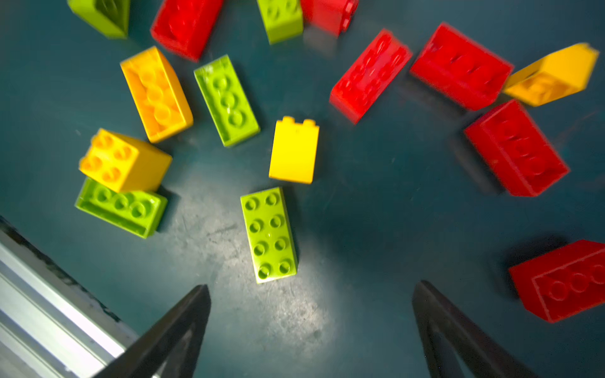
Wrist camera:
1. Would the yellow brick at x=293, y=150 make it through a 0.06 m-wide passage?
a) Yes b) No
a)
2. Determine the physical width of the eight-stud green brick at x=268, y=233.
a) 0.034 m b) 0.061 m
a)
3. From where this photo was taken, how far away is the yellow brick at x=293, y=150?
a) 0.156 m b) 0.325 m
a)
